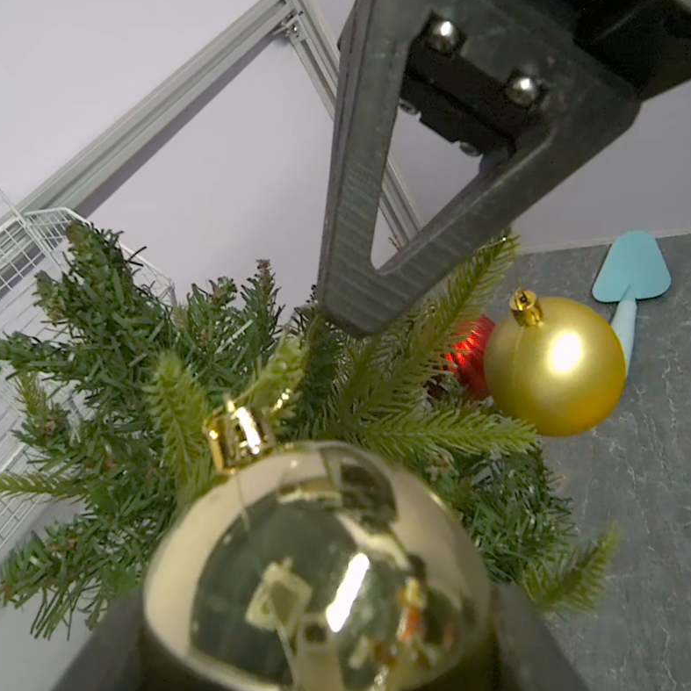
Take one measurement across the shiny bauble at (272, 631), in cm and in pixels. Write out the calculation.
Actual span ≈ 4.4 cm
Edges: (143, 630), (492, 634)
Apparent span = √((492 − 143)² + (634 − 630)²) = 349 px
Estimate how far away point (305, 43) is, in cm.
79.4
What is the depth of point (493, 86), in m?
0.126
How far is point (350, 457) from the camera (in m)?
0.085
